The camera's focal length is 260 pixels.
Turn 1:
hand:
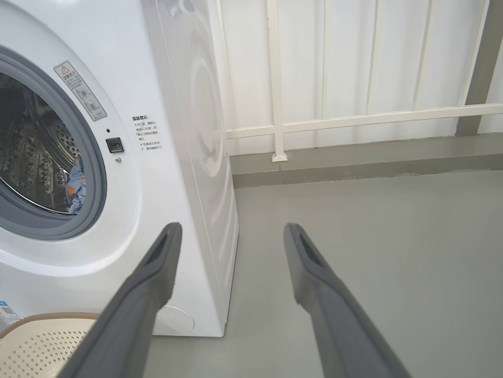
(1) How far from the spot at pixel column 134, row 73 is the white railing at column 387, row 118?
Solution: about 40.7 inches
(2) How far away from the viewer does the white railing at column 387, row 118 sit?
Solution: about 41.7 inches
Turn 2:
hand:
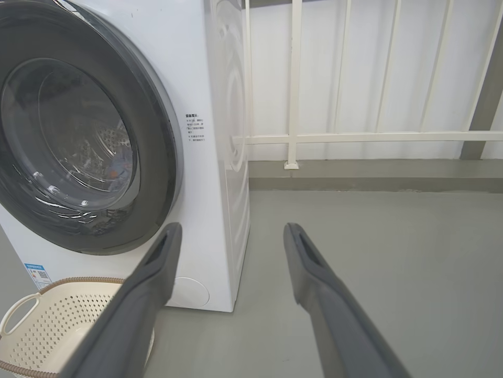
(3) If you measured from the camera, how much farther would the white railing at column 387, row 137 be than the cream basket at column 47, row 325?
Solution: about 24.7 inches
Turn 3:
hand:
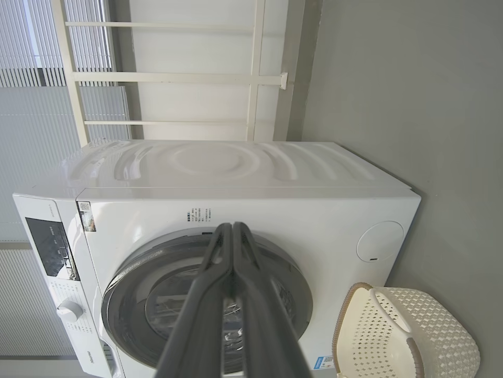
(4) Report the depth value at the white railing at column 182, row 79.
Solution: about 40.6 inches
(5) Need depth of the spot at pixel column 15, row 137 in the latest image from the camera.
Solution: about 41.3 inches
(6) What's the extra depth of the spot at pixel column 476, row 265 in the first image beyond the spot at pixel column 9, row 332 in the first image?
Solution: about 8.7 inches
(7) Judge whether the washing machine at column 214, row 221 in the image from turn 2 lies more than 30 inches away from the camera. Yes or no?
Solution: no
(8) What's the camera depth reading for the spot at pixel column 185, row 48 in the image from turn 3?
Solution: about 39.7 inches
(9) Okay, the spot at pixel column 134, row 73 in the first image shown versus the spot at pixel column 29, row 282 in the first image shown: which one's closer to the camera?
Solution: the spot at pixel column 134, row 73 in the first image shown
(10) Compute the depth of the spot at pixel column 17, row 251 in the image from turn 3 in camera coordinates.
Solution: about 50.8 inches
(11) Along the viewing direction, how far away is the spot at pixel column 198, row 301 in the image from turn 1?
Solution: about 18.5 inches
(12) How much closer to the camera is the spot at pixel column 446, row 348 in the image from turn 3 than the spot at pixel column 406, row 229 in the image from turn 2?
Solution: 21.4 inches
